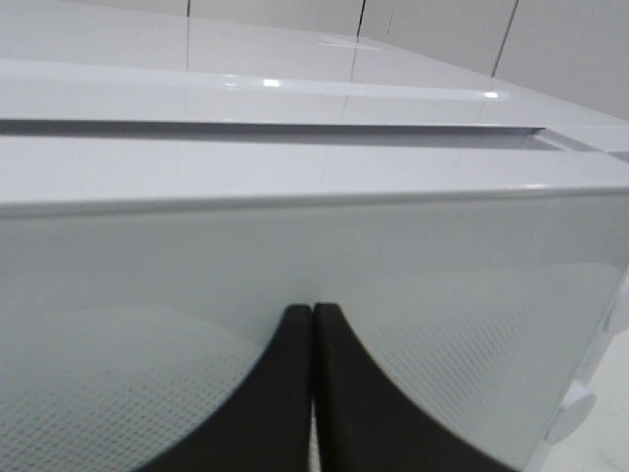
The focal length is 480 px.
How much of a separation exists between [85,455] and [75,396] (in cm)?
1.8

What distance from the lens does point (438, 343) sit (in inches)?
5.77

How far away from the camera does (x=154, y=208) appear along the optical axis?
9.6 cm

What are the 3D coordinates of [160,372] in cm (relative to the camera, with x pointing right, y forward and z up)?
(-3.5, 11.2, -3.6)

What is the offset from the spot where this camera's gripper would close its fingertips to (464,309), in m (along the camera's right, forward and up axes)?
(0.045, 0.024, 0.004)

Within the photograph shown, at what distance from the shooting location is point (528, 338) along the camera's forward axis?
0.539 ft

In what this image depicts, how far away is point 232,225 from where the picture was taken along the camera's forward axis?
0.342ft

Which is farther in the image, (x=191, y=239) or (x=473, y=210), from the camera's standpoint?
(x=473, y=210)

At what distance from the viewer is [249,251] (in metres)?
0.108

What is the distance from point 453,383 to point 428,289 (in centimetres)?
4.2

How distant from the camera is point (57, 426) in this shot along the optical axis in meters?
0.107

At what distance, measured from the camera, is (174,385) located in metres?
0.115

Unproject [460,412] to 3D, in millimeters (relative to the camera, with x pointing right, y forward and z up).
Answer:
(50, 166, -67)

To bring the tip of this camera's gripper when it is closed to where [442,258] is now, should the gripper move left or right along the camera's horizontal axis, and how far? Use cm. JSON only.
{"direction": "right", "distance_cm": 3.6}

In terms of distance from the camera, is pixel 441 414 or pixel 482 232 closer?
pixel 482 232

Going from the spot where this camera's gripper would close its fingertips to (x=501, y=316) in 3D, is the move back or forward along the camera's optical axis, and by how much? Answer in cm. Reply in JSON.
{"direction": "forward", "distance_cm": 3.2}

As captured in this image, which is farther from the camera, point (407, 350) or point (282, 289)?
point (407, 350)

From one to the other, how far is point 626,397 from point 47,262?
1.573 feet

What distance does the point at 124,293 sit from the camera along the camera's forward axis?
101 mm

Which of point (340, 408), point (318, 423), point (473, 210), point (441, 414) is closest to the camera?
point (340, 408)

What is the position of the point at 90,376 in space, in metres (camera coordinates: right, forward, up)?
(-0.048, 0.105, -0.035)

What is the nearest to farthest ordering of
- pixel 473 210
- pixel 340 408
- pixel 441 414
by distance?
1. pixel 340 408
2. pixel 473 210
3. pixel 441 414

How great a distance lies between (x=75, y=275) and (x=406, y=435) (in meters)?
0.068

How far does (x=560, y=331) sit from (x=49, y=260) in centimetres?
16.0

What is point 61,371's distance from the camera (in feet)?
0.335

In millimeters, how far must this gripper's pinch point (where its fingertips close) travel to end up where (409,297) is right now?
31

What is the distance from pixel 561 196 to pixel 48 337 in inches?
5.31
